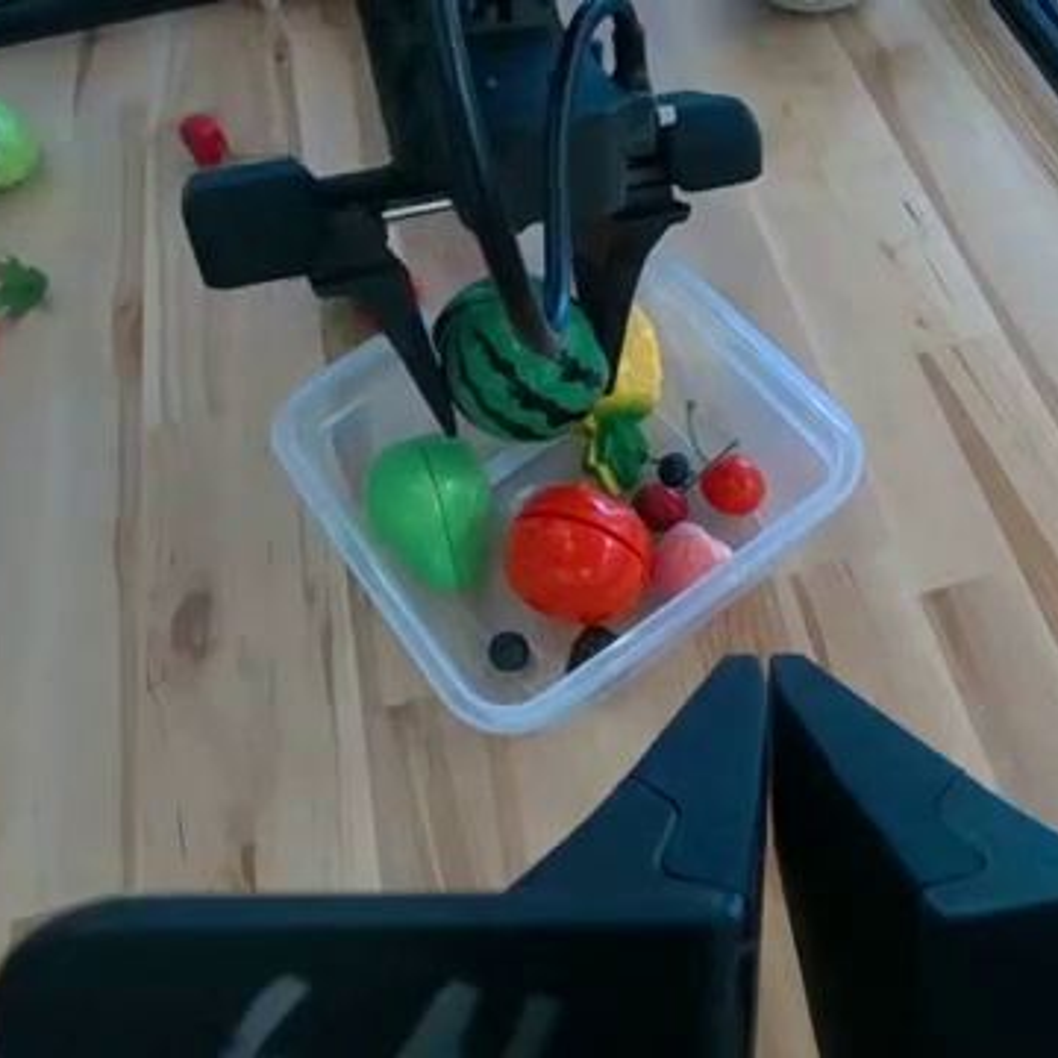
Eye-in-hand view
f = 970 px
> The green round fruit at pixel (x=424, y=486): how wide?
2in.
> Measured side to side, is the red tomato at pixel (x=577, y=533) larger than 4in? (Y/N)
N.
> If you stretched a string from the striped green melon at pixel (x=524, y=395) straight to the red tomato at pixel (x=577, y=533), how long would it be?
2in.
